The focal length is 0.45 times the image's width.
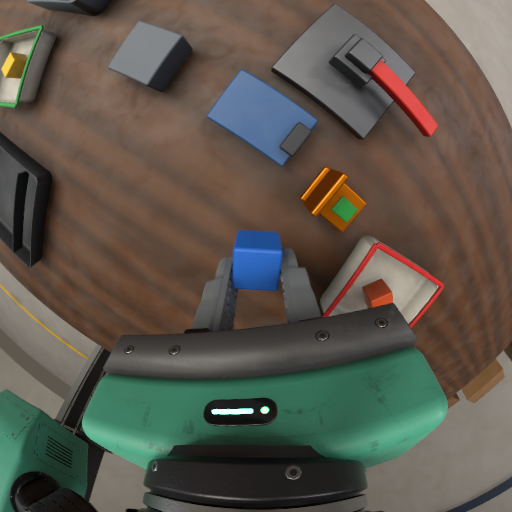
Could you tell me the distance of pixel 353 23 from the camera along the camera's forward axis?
11.3 centimetres

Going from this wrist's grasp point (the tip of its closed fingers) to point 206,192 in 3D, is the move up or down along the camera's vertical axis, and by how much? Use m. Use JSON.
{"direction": "up", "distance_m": 0.067}

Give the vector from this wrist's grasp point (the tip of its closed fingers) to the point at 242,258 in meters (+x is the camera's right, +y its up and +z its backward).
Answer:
(-0.009, 0.005, 0.036)

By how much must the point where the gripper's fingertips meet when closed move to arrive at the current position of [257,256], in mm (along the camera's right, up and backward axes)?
(-1, 6, 37)

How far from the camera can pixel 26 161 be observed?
16.5cm

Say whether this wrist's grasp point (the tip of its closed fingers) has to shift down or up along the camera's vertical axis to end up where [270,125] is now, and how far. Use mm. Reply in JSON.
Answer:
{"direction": "up", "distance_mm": 112}

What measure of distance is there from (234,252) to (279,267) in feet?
0.089

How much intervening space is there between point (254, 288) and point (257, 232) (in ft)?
0.120

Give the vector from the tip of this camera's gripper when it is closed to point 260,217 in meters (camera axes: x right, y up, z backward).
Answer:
(0.003, 0.044, -0.056)

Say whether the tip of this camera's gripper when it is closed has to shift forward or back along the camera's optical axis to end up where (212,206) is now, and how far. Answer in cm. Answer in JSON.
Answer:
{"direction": "forward", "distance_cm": 5.1}

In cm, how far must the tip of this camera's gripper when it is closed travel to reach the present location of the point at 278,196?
8.0

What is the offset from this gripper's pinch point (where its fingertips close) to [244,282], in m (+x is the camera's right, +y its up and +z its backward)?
(-0.008, -0.010, 0.029)

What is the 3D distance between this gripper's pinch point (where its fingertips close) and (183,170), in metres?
0.117

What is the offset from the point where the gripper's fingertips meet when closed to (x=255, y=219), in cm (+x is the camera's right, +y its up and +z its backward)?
(-0.2, 4.2, -5.7)

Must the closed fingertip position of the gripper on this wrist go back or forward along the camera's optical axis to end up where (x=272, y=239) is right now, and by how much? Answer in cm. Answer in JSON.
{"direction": "back", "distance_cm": 2.5}

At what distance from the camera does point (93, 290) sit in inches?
10.60

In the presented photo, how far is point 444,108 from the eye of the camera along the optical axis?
153mm

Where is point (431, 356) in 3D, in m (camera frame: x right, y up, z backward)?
(0.354, -0.203, -0.338)

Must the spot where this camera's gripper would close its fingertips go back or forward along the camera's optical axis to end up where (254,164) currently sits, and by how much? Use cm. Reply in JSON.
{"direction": "forward", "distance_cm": 3.3}

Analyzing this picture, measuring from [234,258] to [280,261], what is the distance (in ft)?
0.085
